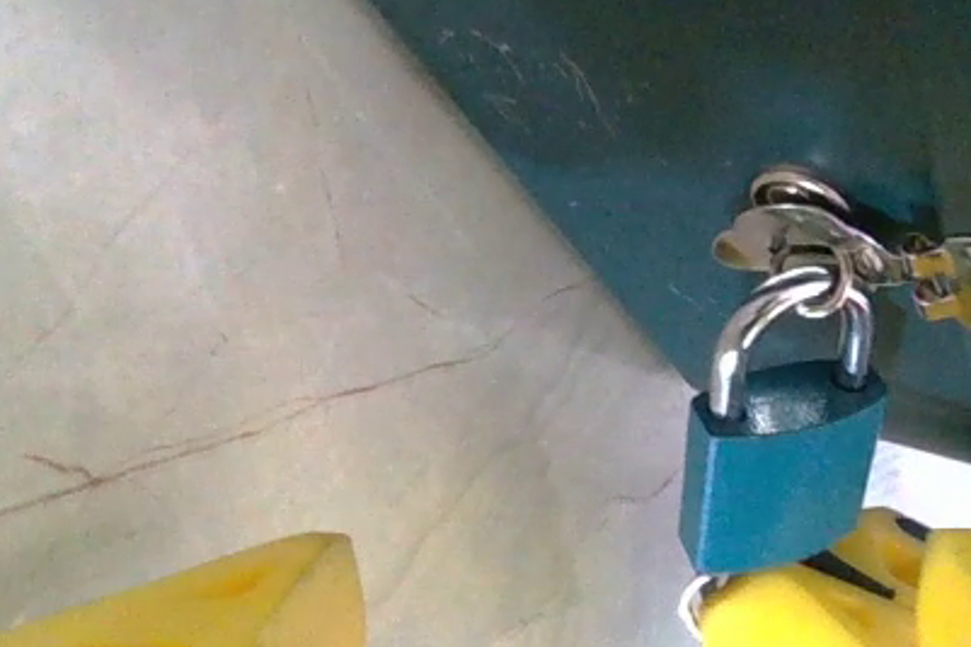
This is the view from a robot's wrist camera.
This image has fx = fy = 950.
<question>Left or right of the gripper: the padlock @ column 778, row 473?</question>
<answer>Right</answer>
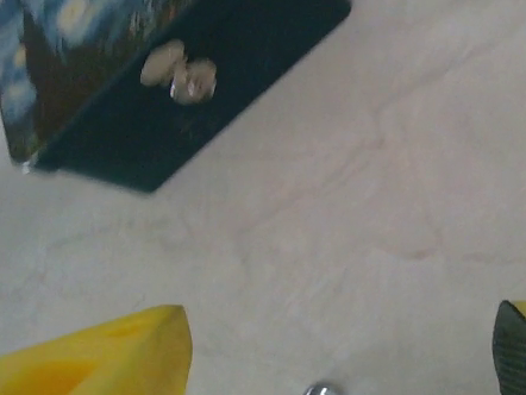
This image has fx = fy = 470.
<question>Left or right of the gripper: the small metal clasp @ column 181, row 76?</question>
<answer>Left</answer>
